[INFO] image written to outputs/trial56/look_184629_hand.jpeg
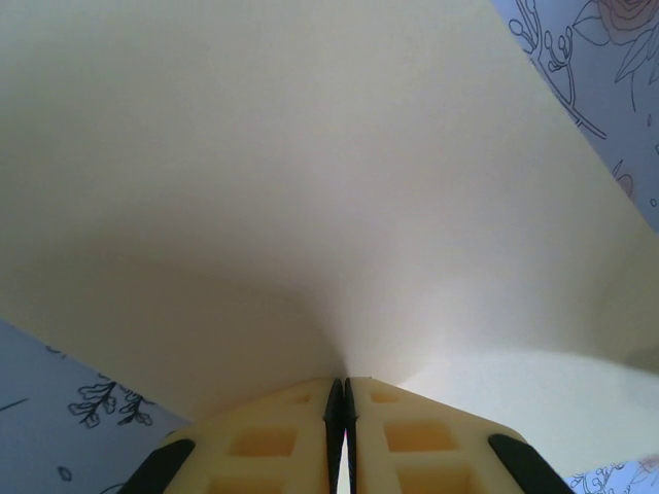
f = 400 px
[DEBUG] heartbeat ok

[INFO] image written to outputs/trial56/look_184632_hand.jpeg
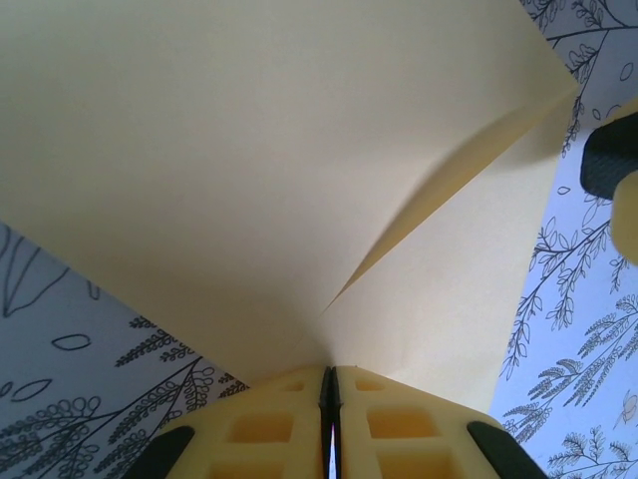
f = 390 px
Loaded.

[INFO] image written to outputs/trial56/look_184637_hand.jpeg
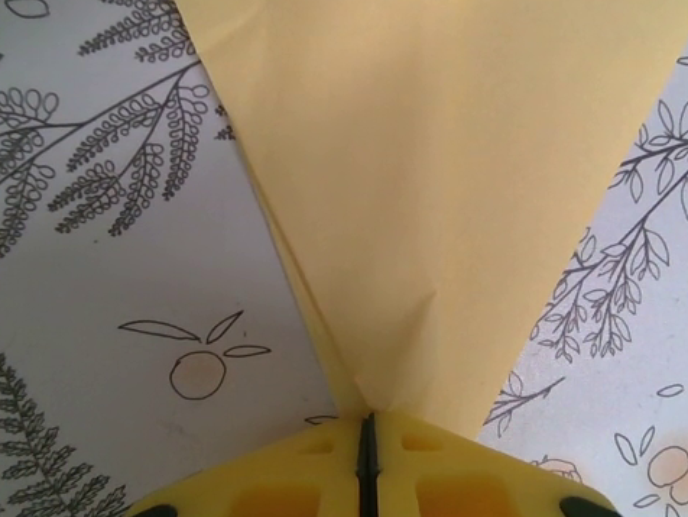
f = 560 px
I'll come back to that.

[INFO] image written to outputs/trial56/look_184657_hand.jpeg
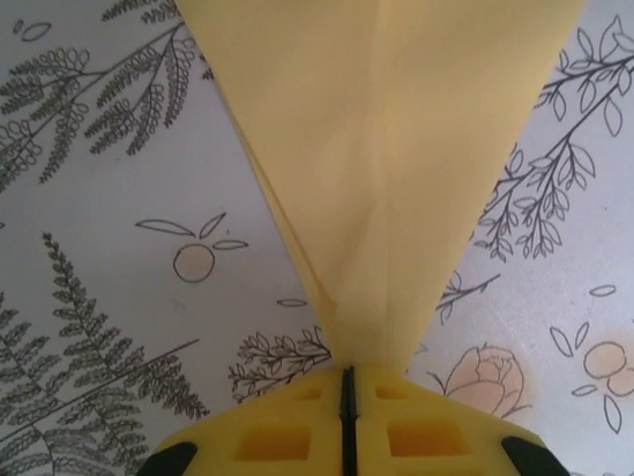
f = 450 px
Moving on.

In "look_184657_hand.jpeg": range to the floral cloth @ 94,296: 9.5 centimeters
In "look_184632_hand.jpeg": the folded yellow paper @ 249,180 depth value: 7.4 centimeters
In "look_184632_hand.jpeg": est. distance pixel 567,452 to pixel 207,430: 16.4 centimeters
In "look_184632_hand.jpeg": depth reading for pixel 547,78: 10.1 centimeters
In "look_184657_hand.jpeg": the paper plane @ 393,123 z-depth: 8.7 centimeters
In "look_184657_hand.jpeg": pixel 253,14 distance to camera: 8.6 centimeters
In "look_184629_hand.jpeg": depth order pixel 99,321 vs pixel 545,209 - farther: Pixel 545,209
